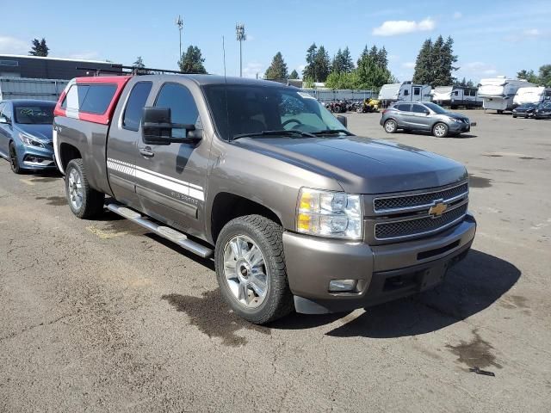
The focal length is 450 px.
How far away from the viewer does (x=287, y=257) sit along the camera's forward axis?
3.13 m

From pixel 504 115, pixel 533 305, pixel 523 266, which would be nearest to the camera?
pixel 533 305

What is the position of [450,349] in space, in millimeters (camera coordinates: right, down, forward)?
(1275, 1043, 3279)

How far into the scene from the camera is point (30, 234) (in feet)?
18.9

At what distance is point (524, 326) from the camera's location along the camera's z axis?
12.0ft

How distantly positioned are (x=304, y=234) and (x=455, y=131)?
65.2 feet

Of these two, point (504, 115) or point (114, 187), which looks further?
point (504, 115)

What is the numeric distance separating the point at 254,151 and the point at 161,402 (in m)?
1.88

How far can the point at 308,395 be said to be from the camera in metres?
2.75

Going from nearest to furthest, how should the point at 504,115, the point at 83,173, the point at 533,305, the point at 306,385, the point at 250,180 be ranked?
the point at 306,385, the point at 250,180, the point at 533,305, the point at 83,173, the point at 504,115

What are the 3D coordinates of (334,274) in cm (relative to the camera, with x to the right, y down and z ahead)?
(39, 45, 296)

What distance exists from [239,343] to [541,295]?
293 cm

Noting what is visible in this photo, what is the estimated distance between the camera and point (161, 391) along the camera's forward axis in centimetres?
276

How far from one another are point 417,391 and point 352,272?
0.82 m

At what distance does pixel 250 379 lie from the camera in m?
2.89

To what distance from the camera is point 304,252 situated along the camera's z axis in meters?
3.01

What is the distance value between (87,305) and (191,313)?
3.02ft

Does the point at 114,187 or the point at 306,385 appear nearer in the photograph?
the point at 306,385

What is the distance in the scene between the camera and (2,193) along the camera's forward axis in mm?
8133

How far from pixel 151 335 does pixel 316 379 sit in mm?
1293

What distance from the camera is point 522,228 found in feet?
21.0

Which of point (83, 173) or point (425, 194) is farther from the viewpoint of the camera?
point (83, 173)

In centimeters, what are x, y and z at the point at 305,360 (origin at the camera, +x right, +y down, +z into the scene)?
(20, 106, 311)
